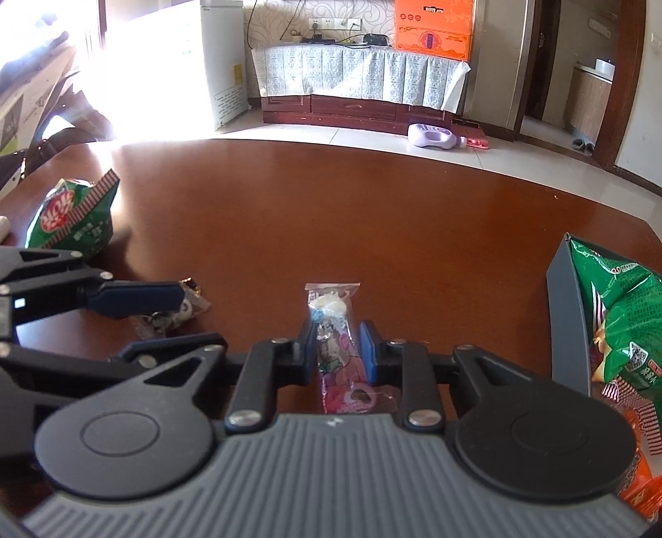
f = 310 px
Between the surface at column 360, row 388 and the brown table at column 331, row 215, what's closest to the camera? The surface at column 360, row 388, by the look of it.
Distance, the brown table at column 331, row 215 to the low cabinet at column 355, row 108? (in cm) It comes to 164.1 cm.
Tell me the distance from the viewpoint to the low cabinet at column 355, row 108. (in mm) It's about 1675 mm away.
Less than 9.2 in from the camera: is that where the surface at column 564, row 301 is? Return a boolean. true
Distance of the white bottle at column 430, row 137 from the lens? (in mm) Maybe 1521 mm.
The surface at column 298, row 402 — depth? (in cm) It's 14.5 cm away.
